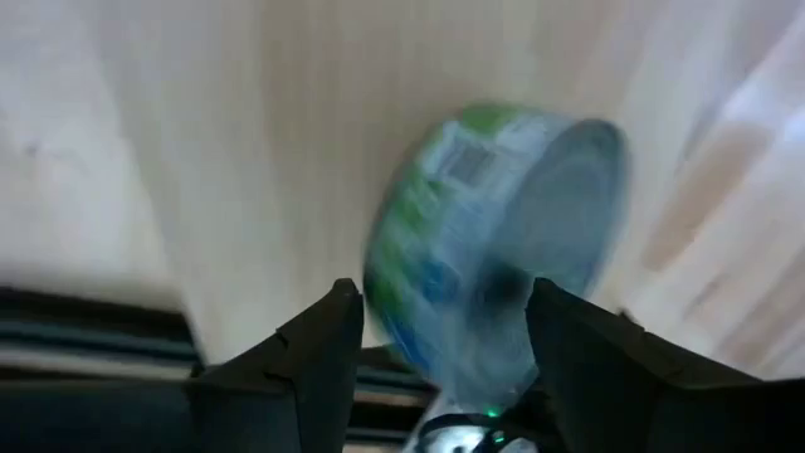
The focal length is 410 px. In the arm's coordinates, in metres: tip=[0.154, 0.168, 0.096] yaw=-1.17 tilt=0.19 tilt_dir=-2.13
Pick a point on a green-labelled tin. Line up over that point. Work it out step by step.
Green-labelled tin: pixel (505, 239)
Spot straight below the gripper: (443, 301)
Gap right in the picture: about 0.015 m
Gap up in the picture: about 0.018 m
Picture right, in the arm's axes = (cos(yaw), sin(yaw)) = (cos(-1.17), sin(-1.17)) = (0.390, -0.921)
Picture up, in the arm's axes = (-sin(yaw), cos(yaw)) = (0.921, 0.390)
Move = gap right * picture right + gap up * picture up = 0.015 * (0.390, -0.921) + 0.018 * (0.921, 0.390) = (0.022, -0.007) m
Goal = tip + move = (0.154, 0.168) + (0.022, -0.007) = (0.176, 0.161) m
Length of the move = sqrt(0.022^2 + (-0.007)^2) = 0.023 m
Already lined up (within 0.02 m)? 0.023 >= 0.02, so no
